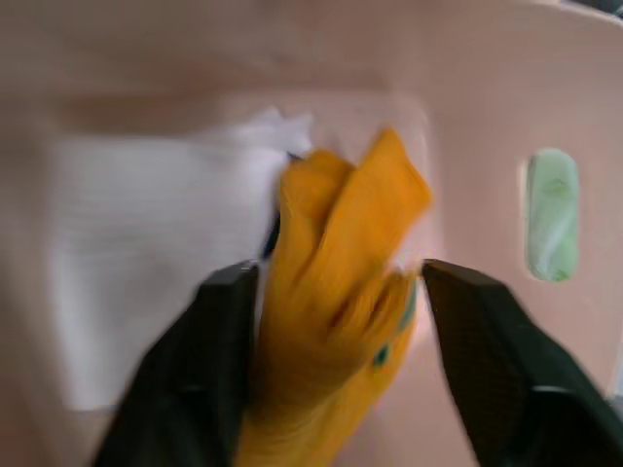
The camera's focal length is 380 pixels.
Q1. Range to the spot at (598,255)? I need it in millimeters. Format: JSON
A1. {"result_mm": 193}

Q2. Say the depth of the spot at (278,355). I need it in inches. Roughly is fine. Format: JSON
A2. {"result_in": 3}

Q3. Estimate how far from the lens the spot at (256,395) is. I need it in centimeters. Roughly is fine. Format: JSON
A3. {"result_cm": 8}

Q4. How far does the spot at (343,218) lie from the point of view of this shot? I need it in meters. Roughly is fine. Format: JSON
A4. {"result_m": 0.10}

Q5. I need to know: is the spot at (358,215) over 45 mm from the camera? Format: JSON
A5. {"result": true}

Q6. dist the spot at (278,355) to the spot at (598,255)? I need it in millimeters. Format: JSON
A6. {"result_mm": 191}

